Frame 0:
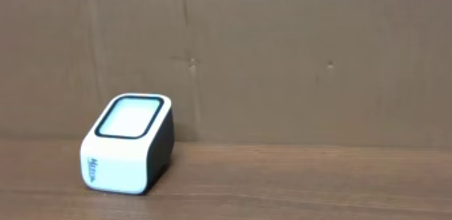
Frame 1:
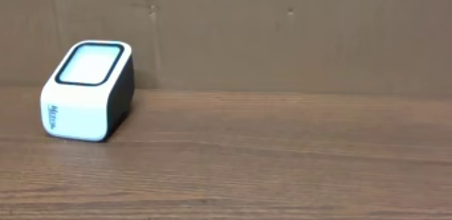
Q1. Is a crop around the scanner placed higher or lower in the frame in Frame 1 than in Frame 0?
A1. Higher.

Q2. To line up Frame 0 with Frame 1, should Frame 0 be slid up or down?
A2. Up.

